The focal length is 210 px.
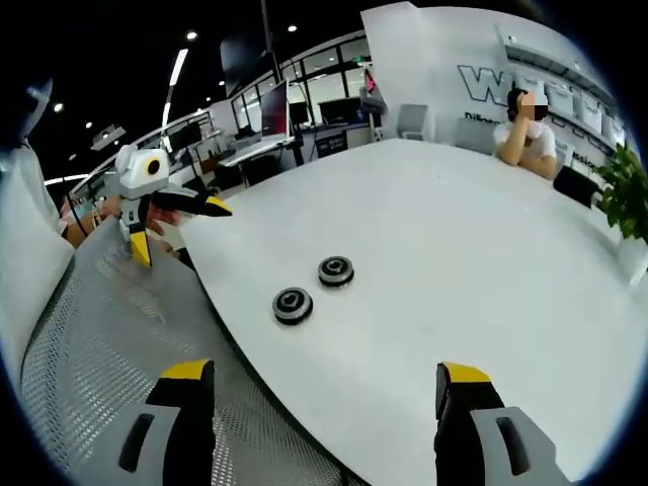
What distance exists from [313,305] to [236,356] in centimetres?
10.8

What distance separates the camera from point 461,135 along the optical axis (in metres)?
1.733

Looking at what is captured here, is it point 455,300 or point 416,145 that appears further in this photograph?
point 416,145

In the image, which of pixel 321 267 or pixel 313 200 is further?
pixel 313 200

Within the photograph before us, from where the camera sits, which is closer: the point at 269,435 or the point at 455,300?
the point at 269,435

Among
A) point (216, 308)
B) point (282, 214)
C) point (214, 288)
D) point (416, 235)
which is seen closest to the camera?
point (216, 308)

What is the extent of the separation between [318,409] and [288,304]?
0.113 meters

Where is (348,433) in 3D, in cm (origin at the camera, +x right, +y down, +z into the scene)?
(1.8, 13.9, 13.0)

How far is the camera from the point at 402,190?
17.29 inches

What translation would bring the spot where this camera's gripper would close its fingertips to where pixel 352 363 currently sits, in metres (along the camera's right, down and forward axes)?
(0.021, 0.034, 0.054)

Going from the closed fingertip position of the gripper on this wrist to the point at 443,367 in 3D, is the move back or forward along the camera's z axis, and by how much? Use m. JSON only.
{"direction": "back", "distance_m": 0.037}

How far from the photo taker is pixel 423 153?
71.5 cm

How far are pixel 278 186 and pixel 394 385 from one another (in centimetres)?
54.8

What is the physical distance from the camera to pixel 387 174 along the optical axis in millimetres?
531

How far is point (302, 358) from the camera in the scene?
190mm

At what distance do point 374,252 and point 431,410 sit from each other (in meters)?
0.214

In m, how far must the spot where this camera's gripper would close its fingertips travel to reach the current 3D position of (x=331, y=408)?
0.067

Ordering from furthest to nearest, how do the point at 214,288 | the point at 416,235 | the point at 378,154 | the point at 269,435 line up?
the point at 378,154, the point at 416,235, the point at 214,288, the point at 269,435

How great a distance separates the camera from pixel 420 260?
0.268 m

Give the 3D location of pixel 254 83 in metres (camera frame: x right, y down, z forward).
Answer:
(-1.671, -4.145, 3.536)

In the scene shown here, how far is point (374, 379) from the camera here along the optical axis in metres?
0.165

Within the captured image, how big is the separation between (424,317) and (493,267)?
0.474ft

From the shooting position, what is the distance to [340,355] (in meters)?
0.188

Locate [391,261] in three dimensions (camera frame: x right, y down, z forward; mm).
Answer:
(87, 2, 275)

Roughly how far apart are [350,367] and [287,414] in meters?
0.076

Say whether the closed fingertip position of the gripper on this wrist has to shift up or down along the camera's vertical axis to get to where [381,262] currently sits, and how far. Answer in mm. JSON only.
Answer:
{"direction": "up", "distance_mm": 58}

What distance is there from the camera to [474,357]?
0.509 feet
